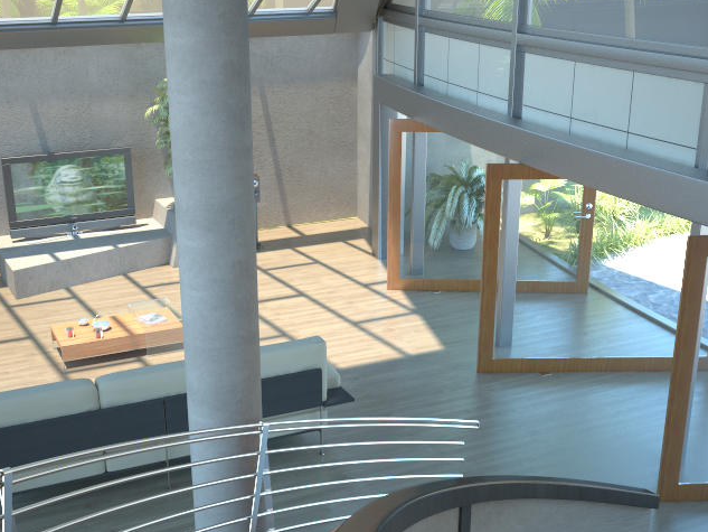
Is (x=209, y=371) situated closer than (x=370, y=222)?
Yes

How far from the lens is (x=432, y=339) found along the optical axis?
397 inches

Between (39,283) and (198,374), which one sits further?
(39,283)

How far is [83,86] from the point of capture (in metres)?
12.5

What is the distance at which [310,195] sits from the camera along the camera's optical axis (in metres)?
14.3

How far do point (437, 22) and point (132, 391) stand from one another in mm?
5582

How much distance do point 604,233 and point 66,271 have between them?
622cm

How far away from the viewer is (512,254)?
897 centimetres

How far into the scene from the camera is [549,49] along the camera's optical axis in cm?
860

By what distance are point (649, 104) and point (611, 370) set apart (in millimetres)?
2847

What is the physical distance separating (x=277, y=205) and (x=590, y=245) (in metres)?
6.06

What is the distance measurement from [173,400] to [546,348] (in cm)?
378

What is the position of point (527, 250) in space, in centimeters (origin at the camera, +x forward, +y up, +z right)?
(896, 14, 155)

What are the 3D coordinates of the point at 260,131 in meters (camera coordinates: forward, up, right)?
(13.66, 1.84, -1.29)

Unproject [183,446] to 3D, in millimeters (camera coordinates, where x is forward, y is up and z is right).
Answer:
(7283, -1337, -1263)

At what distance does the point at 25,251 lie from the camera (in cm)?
1185

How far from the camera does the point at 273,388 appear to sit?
740 centimetres

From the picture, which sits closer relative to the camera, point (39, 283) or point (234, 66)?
point (234, 66)

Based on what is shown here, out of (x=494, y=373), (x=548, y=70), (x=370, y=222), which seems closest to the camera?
(x=548, y=70)

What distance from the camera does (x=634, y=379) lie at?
9.17m

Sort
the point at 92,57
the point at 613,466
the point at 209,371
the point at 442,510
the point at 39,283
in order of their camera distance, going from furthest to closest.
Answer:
the point at 92,57 > the point at 39,283 > the point at 613,466 > the point at 209,371 > the point at 442,510

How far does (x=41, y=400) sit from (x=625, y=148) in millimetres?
4746

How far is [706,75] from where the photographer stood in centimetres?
694
